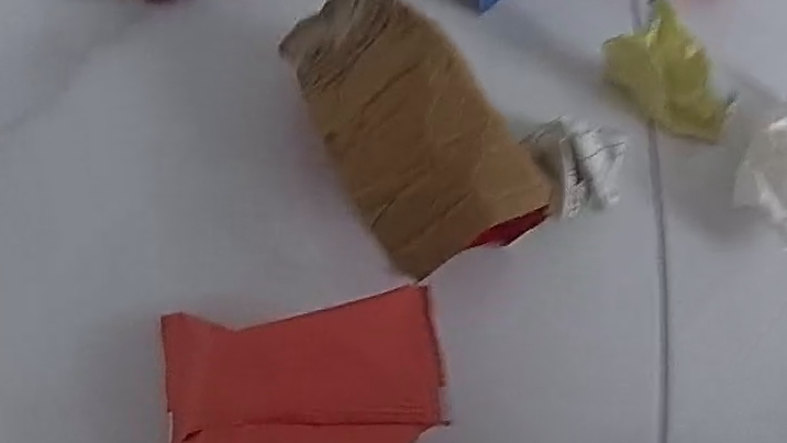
Prompt: Test: the brown paper bag seen at (x=433, y=165) width greater than 8.9 centimetres? Return JSON.
Response: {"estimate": false}

